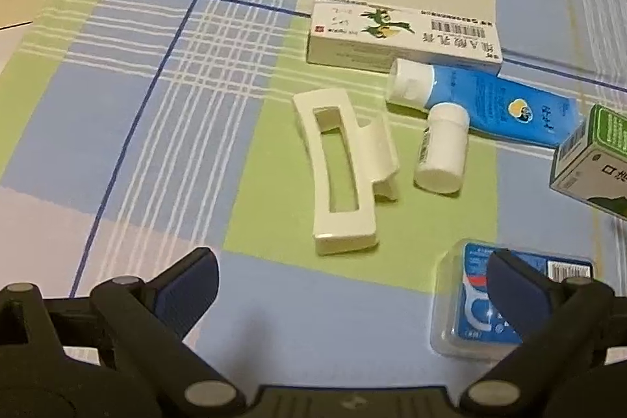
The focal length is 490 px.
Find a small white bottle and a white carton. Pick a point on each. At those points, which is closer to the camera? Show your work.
Small white bottle: pixel (442, 155), depth: about 25.0 cm
White carton: pixel (405, 41), depth: about 28.1 cm
Depths: 25.0 < 28.1
Closer: small white bottle
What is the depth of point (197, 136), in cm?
26.0
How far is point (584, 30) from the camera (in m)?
0.344
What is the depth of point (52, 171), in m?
0.236
